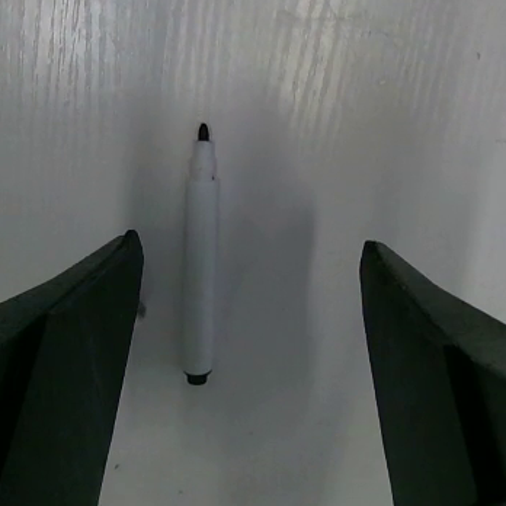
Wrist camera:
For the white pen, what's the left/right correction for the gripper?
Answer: left by 19 millimetres
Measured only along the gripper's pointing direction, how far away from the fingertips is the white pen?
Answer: 18 millimetres
